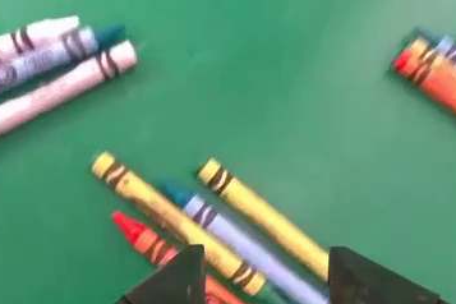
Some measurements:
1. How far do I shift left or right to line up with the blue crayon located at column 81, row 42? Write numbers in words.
left: sixty-seven millimetres
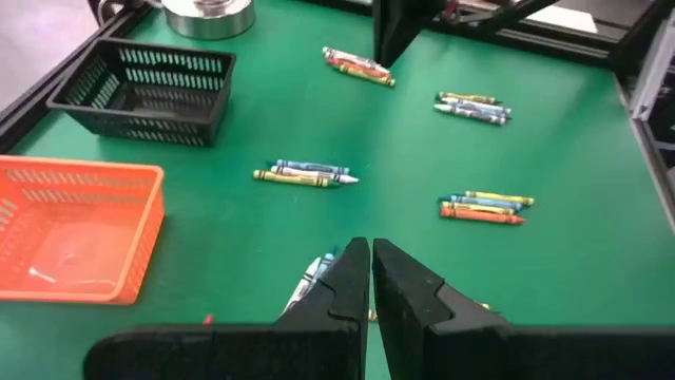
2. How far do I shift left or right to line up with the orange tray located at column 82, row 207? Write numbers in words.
left: two hundred fifty-four millimetres
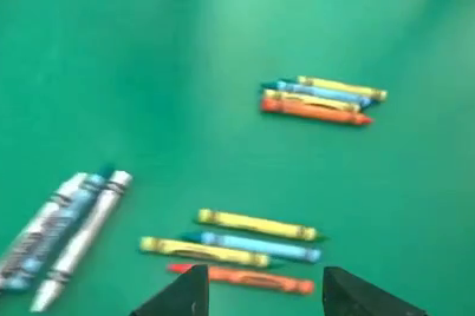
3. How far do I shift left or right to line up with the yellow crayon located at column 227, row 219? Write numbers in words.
left: fourteen millimetres
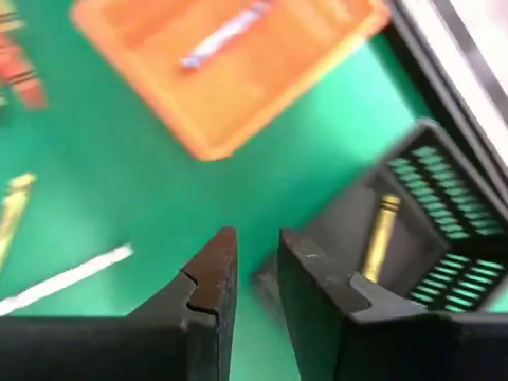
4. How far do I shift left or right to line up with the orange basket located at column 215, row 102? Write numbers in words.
left: twenty-two millimetres
